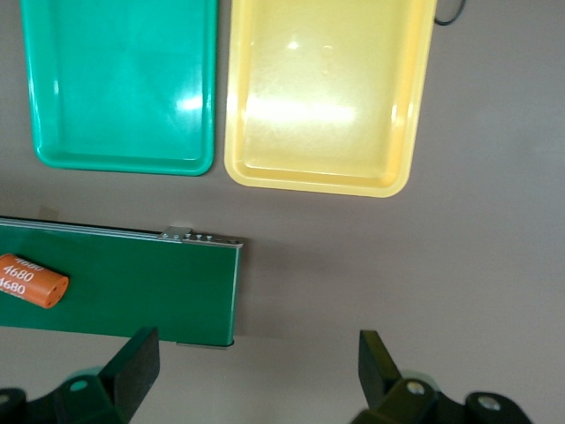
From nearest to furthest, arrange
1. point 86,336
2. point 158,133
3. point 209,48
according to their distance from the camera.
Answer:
point 209,48 → point 158,133 → point 86,336

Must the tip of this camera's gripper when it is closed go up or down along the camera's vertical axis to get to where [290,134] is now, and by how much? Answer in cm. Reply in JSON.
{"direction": "up", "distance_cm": 17.5}

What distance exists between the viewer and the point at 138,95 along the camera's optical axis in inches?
19.17

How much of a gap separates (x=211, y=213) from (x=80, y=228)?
0.180 metres

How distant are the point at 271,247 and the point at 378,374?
1.384 feet

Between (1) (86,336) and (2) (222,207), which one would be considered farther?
(1) (86,336)

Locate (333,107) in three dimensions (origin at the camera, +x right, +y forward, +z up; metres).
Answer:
(0.071, 0.496, 0.154)

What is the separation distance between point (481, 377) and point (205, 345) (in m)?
0.479

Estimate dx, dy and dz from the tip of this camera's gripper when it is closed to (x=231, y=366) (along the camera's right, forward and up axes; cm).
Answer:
(-7.9, 41.3, -19.9)

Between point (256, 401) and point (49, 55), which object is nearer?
point (49, 55)

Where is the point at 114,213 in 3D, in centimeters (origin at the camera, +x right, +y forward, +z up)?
(-26.1, 52.1, 0.0)

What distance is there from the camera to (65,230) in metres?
0.457

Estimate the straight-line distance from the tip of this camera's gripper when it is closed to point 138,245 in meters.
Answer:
0.353

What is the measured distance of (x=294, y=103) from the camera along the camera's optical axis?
0.494 m

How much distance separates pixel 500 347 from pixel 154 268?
58.0 centimetres

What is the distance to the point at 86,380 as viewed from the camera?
0.109 meters

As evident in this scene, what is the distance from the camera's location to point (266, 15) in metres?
0.468

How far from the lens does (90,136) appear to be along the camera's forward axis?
1.631 ft

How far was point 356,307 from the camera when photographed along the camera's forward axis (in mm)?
559

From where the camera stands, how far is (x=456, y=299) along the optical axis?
22.05 inches

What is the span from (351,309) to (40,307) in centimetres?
46.3

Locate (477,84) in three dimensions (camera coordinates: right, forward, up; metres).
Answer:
(0.280, 0.493, 0.188)

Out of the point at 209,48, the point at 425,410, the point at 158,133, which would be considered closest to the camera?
the point at 425,410

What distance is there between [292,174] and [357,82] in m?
0.161

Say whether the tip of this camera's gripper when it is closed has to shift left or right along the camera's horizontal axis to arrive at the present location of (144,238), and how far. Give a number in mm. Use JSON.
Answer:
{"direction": "left", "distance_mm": 179}

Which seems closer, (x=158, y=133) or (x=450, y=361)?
(x=158, y=133)

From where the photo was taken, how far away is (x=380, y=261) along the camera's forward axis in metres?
0.544
